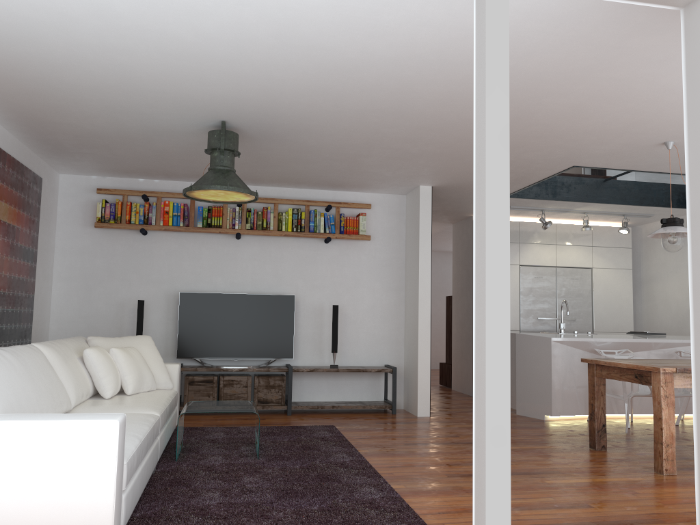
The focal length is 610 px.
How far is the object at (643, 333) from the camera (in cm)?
738.0
